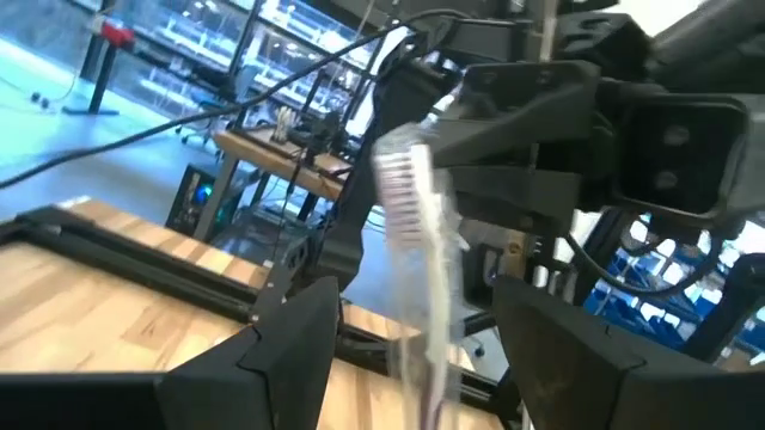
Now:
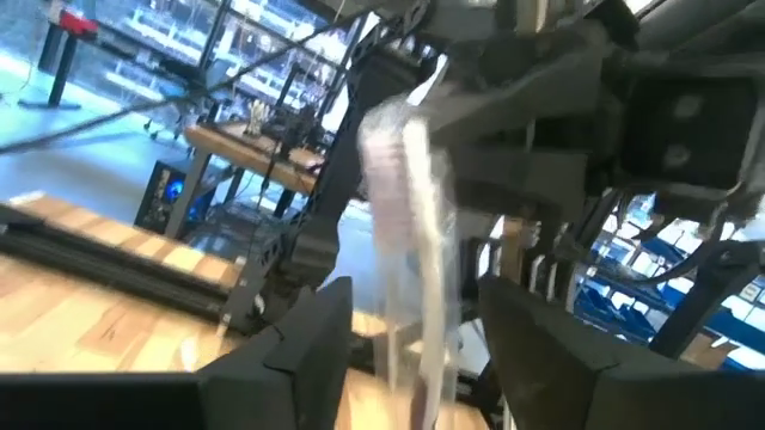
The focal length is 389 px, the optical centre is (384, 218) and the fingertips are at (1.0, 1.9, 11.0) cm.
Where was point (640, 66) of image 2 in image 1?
[634, 97]
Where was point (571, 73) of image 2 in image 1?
[567, 104]
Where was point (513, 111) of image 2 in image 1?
[512, 136]
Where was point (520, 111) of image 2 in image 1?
[519, 136]
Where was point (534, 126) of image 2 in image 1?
[538, 147]
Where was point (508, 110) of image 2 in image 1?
[507, 135]
